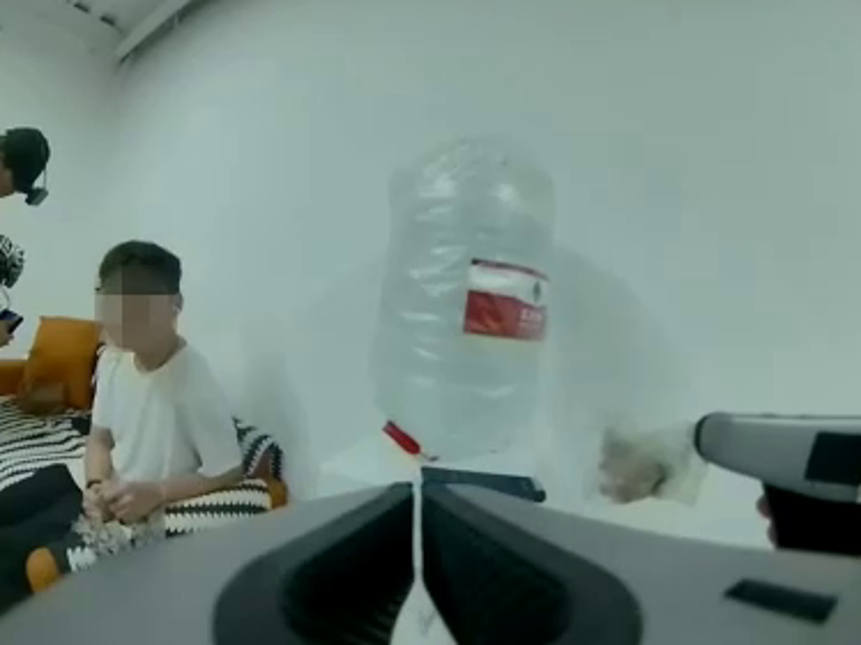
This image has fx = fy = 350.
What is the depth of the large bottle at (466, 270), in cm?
48.9
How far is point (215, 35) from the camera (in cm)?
134.0
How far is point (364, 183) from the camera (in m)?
0.881
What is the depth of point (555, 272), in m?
0.668
